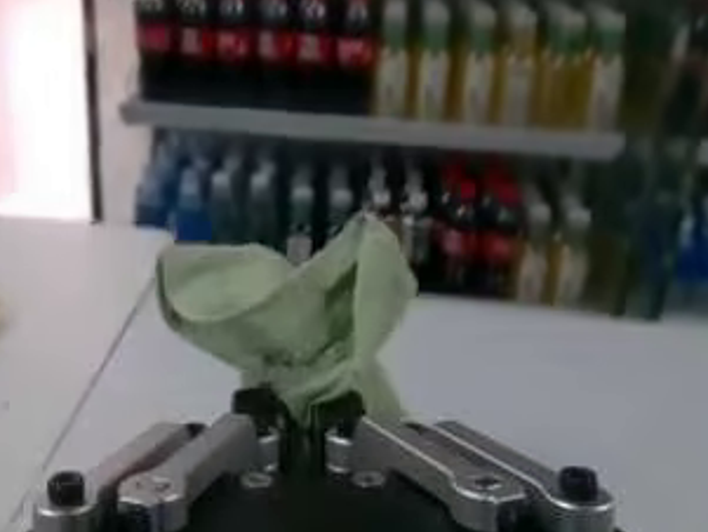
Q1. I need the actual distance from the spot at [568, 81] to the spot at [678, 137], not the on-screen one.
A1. 0.7 feet.

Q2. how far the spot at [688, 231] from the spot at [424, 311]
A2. 3.4 feet.

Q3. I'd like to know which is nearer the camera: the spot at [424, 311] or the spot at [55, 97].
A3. The spot at [424, 311].

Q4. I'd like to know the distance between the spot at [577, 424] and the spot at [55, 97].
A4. 6.2 feet.

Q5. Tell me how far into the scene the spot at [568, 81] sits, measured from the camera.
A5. 4.5 feet.

